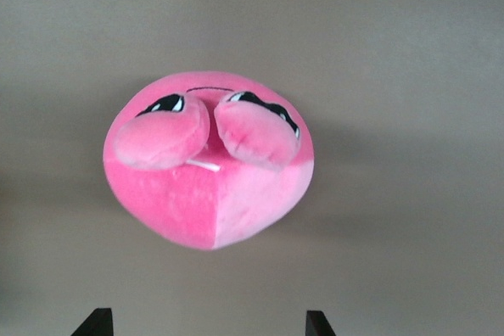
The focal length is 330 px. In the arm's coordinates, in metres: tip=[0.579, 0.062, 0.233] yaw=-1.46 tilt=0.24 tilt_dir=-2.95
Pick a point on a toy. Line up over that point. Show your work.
Toy: pixel (209, 153)
Going straight down, the gripper lands at: (216, 231)
Error right in the picture ≈ -0.003 m
Error up in the picture ≈ 0.065 m
Picture right, in the arm's axes = (cos(yaw), sin(yaw)) = (cos(-1.46), sin(-1.46)) = (0.111, -0.994)
Picture up, in the arm's axes = (-sin(yaw), cos(yaw)) = (0.994, 0.111)
Move = error right × picture right + error up × picture up = -0.003 × (0.111, -0.994) + 0.065 × (0.994, 0.111) = (0.064, 0.010) m
Goal = tip + move = (0.579, 0.062) + (0.064, 0.010) = (0.643, 0.072) m
Distance to move = √(0.064² + 0.010²) = 0.065 m
Lined up before moving (within 0.02 m)? 0.065 ≥ 0.02, so no
